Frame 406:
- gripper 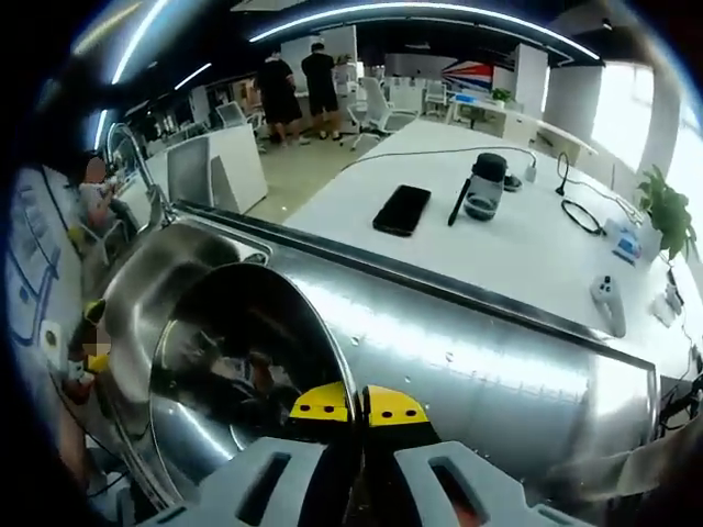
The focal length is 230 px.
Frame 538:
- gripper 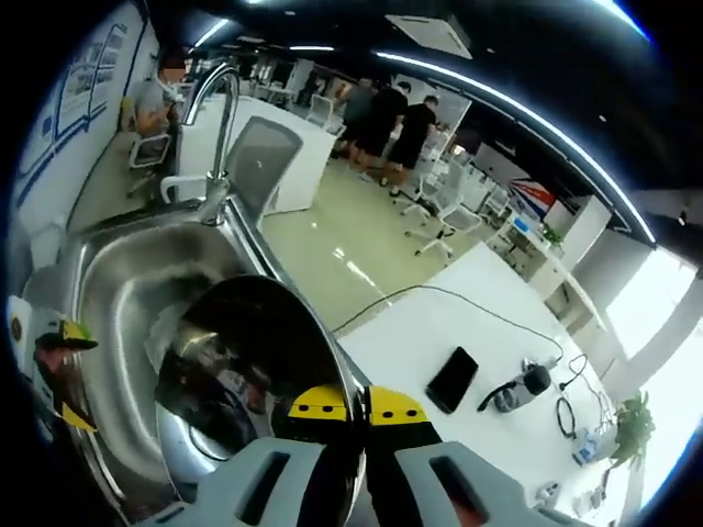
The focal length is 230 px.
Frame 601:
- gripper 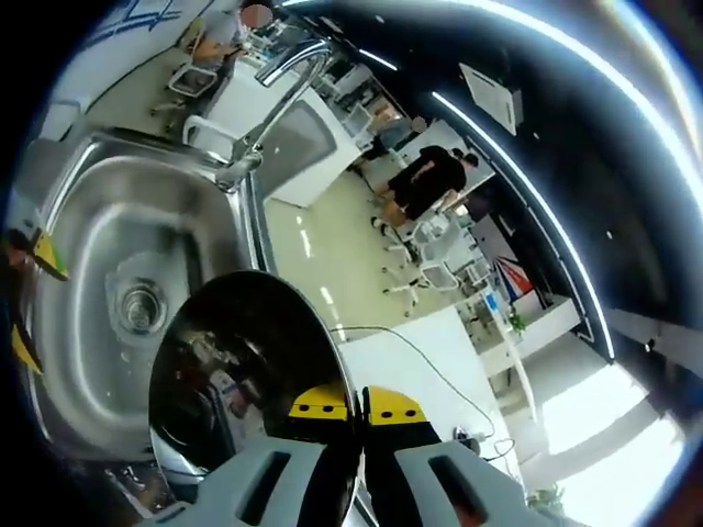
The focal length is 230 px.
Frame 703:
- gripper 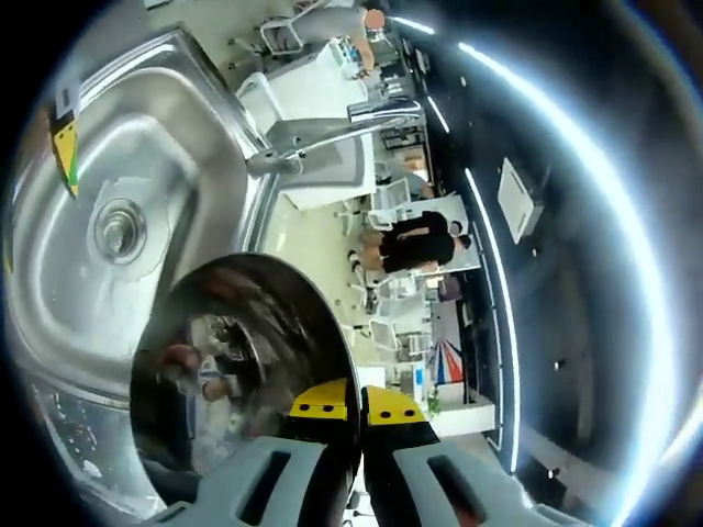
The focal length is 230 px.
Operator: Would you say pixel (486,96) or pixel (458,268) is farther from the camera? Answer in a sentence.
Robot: Pixel (458,268) is the farther one.
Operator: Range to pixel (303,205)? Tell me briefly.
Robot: Somewhere near 198.2 cm.
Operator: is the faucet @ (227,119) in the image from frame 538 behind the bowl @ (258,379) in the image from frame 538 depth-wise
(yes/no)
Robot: yes
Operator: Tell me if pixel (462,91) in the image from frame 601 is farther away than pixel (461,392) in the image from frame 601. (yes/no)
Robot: yes
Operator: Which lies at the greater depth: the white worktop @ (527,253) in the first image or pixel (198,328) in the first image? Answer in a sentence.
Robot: It would be the white worktop @ (527,253) in the first image.
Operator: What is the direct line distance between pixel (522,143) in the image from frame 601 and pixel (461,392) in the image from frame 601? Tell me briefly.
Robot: About 344.3 cm.
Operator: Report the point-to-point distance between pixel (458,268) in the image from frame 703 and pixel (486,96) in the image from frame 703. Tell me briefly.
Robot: About 304.4 cm, straight-line.
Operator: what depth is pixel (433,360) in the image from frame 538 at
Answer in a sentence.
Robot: I'd estimate 43.1 cm.
